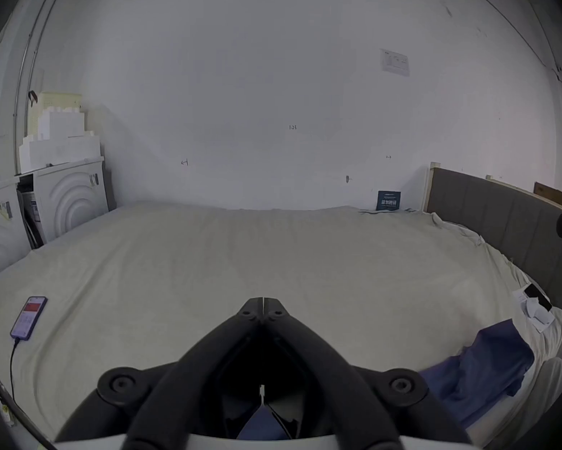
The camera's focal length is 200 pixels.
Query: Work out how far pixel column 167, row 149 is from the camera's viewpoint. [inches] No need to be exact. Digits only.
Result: 42
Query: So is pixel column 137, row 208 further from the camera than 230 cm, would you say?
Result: Nope
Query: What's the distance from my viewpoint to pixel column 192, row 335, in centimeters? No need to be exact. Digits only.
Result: 34
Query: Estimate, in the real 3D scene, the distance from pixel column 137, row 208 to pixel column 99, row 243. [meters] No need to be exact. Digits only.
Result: 0.47
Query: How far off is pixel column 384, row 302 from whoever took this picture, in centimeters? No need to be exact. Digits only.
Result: 45
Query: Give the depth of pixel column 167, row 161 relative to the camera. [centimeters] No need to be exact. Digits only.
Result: 109
